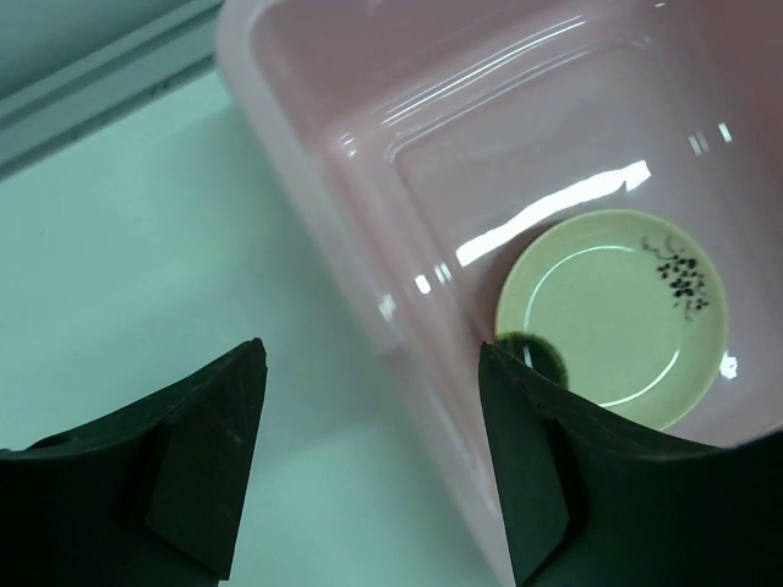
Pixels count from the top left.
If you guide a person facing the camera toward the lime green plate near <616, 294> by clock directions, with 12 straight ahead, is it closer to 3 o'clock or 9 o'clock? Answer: 9 o'clock
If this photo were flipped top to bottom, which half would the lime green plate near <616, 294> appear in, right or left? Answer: Right
